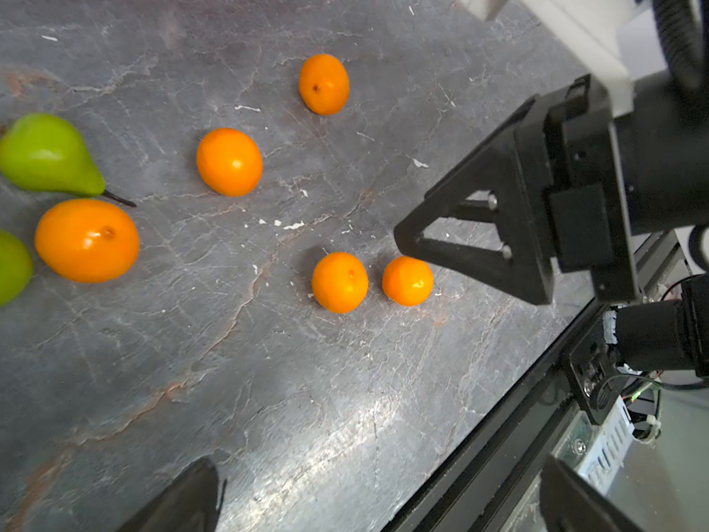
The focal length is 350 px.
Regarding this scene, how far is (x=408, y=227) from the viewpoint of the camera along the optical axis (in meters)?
0.18

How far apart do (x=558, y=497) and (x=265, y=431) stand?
143 mm

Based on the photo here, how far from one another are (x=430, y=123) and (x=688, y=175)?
216 millimetres

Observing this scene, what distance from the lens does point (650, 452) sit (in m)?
0.34

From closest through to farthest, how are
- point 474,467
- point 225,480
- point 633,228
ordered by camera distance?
1. point 633,228
2. point 225,480
3. point 474,467

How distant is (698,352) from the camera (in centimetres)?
26.9

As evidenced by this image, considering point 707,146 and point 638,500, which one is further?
point 638,500

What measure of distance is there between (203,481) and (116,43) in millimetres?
211

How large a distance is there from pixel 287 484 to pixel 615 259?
0.18 meters

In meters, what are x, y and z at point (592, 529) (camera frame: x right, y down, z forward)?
(0.049, 0.051, 0.067)

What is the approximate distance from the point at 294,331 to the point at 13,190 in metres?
0.14

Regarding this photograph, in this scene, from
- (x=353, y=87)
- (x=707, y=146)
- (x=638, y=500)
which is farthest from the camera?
(x=638, y=500)

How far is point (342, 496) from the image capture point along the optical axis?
191mm

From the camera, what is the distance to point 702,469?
0.39 metres

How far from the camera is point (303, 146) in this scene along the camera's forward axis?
23.4 cm

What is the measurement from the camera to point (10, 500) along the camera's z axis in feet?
0.45

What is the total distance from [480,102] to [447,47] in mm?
59

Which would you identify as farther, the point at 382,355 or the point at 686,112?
the point at 382,355

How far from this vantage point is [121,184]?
180 millimetres

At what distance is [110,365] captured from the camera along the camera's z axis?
160 mm

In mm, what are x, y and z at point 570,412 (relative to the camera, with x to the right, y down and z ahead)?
(194, 123, 295)

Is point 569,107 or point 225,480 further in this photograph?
point 225,480

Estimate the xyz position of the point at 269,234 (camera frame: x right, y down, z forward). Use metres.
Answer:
(-0.049, -0.017, 0.209)
